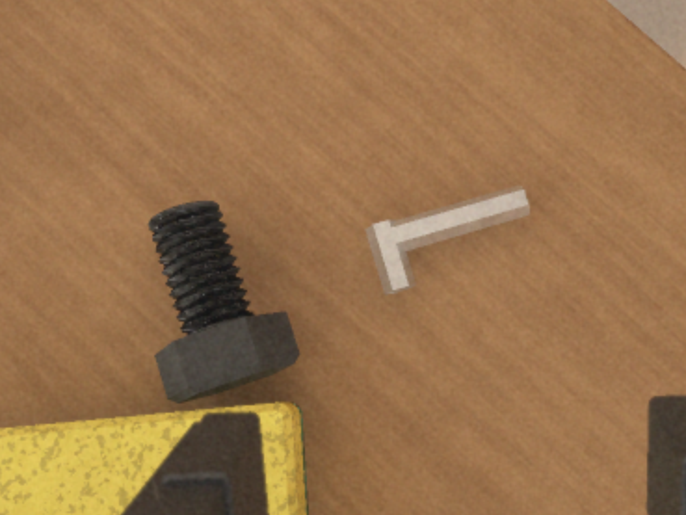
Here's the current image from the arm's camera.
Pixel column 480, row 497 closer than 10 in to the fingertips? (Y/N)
Y
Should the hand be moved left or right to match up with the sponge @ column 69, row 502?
left
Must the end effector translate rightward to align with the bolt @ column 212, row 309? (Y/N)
N
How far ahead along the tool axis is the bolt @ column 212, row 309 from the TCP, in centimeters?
about 9.1 cm
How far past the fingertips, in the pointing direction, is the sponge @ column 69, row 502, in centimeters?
about 6.3 cm
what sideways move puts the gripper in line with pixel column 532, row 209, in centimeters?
2.5 cm right
